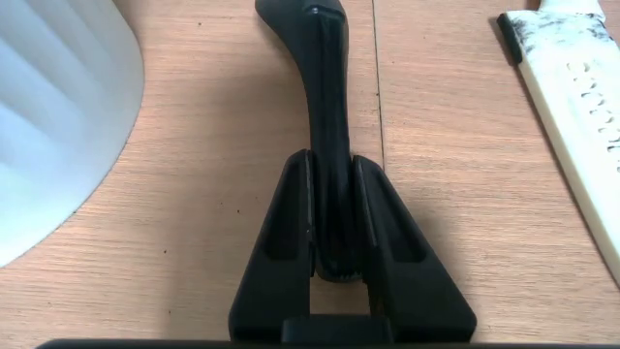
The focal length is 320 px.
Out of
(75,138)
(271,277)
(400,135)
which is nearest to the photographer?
(271,277)

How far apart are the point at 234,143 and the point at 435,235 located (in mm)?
104

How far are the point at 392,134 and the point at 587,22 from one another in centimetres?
13.1

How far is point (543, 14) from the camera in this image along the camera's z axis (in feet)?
0.600

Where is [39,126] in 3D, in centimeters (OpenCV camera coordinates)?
(-9.0, -1.5, 10.6)

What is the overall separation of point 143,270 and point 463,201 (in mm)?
144

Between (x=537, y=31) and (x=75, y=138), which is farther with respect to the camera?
(x=537, y=31)

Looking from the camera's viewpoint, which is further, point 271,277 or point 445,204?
point 445,204

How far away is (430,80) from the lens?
18.1cm

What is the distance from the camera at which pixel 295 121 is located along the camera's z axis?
16.4 centimetres

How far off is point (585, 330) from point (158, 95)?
0.722ft

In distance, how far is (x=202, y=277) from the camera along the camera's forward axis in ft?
0.425

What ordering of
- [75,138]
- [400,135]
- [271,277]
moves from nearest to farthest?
[271,277]
[75,138]
[400,135]

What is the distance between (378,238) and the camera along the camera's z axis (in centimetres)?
8.7

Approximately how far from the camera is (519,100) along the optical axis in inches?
6.81

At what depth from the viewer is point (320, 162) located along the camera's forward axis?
0.120 meters

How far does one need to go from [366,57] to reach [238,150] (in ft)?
0.313

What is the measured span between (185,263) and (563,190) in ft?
0.575

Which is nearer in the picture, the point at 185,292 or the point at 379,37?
the point at 185,292

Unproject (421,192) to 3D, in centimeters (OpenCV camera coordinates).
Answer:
(5.4, 0.9, 14.8)

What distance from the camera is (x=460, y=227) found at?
14.1cm

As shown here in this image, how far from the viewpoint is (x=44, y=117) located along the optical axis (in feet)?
0.351

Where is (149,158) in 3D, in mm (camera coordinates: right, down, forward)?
(-76, -7, 152)
